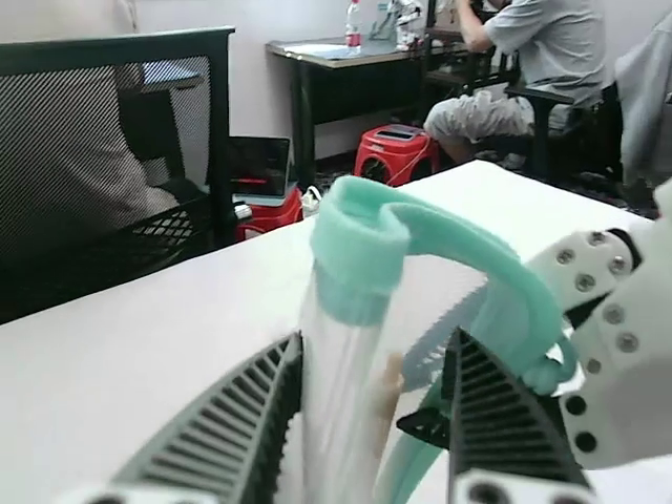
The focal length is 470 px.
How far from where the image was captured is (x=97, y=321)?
0.496 metres

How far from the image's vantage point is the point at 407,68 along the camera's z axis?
2427mm

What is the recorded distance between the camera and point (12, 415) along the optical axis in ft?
1.297

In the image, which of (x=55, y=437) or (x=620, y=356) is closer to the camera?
(x=620, y=356)

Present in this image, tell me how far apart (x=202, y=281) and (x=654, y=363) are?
481 mm

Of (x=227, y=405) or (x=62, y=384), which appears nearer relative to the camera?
(x=227, y=405)

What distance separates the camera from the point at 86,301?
0.528 meters

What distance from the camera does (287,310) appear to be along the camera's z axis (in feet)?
1.609

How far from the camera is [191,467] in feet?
0.281

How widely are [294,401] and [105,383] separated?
36.8 centimetres

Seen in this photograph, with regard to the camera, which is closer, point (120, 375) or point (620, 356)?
point (620, 356)

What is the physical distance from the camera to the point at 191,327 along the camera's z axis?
18.81 inches

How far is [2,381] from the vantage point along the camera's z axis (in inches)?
16.95

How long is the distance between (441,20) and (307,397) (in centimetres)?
213.0

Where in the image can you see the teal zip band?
(362, 236)

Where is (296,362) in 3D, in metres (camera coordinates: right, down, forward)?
(-0.010, 0.028, 0.119)

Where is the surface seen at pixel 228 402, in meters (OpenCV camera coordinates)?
(-0.023, 0.032, 0.102)

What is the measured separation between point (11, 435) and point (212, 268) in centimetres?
25.4
